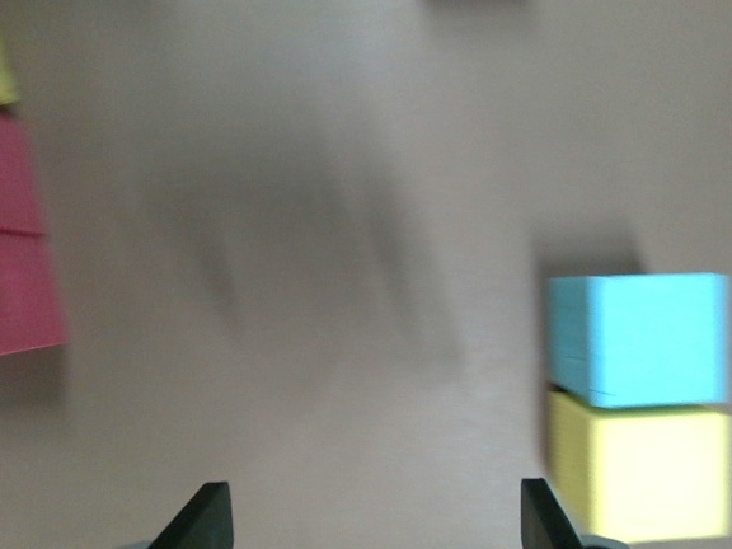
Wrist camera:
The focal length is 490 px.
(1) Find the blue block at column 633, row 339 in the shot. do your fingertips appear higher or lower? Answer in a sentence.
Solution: In the shot, the fingertips appear lower than the blue block at column 633, row 339.
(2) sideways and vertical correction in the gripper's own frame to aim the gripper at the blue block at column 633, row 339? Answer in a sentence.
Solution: The in-plane displacement from the gripper axis to the blue block at column 633, row 339 amounts to 112 mm right and 38 mm up.
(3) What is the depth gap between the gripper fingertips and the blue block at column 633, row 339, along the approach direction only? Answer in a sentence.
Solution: Along the gripper's pointing direction, the blue block at column 633, row 339 lies ahead of the fingertips by 59 mm.
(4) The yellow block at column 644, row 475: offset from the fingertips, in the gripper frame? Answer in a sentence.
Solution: The hand-frame displacement from the fingertips to the yellow block at column 644, row 475 is 120 mm right, 25 mm down and 57 mm forward.
